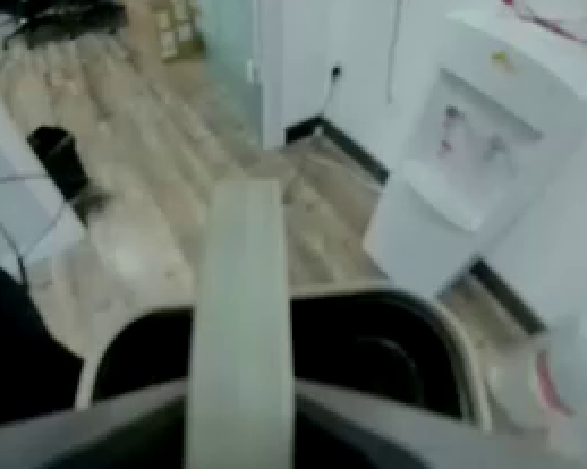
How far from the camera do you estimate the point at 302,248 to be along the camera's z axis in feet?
3.988

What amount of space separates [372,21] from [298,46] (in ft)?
0.954

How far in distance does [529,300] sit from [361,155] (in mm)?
825

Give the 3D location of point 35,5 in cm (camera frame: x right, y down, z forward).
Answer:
(-224.8, -206.8, 214.1)

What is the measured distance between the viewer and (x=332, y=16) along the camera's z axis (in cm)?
113.9

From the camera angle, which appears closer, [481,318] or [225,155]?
[481,318]

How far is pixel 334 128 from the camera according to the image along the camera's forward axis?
147.6 centimetres

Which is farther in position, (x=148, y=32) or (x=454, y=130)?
(x=148, y=32)

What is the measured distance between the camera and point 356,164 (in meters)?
1.471

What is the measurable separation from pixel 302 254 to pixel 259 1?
2.855ft

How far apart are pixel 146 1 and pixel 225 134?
106.5cm

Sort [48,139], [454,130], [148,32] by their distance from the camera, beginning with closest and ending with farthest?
[454,130] < [48,139] < [148,32]

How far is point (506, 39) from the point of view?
48.4cm

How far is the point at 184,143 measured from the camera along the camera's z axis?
1506mm

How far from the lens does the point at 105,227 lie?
3.972 feet

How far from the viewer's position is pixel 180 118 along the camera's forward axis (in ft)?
5.323

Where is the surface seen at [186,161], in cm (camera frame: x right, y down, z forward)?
(-46.9, -32.3, 144.2)
